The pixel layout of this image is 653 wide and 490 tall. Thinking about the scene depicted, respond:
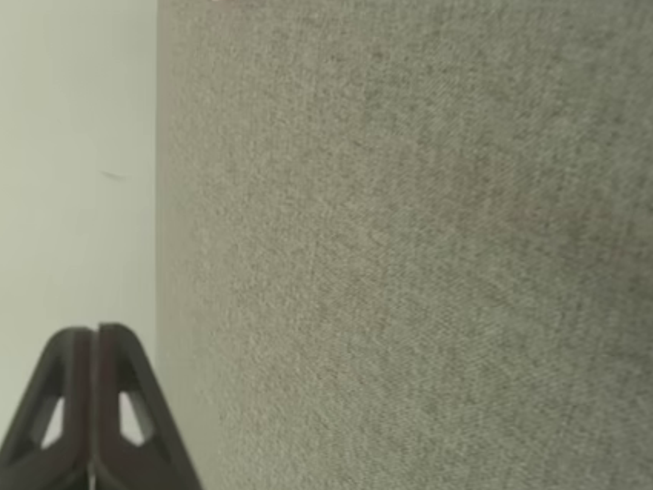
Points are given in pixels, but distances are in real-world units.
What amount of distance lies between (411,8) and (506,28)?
27 millimetres

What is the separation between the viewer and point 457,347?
14.3cm

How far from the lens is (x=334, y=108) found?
0.180 m

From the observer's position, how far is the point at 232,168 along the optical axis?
24.1 cm

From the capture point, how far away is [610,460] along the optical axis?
11.6 centimetres

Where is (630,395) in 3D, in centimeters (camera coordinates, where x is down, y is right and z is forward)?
(2.0, 3.9, 11.3)

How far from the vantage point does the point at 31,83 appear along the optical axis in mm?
503

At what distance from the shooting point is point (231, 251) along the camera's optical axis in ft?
0.819

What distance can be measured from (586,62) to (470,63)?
24 mm

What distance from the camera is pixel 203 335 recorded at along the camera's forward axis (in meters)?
0.284

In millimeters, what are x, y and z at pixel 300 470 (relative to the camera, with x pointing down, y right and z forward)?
(61, -7, 206)

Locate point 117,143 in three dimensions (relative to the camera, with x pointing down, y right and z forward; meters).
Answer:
(-0.076, -0.153, 0.550)

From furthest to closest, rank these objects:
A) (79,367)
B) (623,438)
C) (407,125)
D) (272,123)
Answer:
(272,123) > (407,125) > (623,438) > (79,367)

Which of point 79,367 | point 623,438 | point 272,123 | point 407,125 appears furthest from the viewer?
point 272,123

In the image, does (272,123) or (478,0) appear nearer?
(478,0)

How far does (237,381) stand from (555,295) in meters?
0.148

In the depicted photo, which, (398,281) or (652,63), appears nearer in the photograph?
(652,63)

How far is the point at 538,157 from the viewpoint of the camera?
124mm

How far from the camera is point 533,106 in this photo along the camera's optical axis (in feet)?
0.405

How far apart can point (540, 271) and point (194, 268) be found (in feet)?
0.594

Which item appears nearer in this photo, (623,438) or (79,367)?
(79,367)
